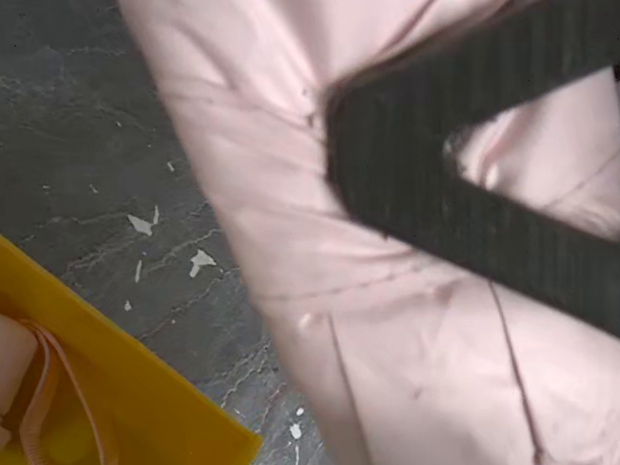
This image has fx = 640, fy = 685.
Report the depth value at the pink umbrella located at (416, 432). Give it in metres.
0.08

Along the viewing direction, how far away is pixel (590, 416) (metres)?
0.08

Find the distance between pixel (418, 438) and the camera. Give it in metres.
0.08

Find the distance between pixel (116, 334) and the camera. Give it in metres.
0.19

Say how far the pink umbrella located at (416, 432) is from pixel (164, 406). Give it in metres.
0.13

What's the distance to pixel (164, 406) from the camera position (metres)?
0.20

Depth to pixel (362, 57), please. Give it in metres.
0.08

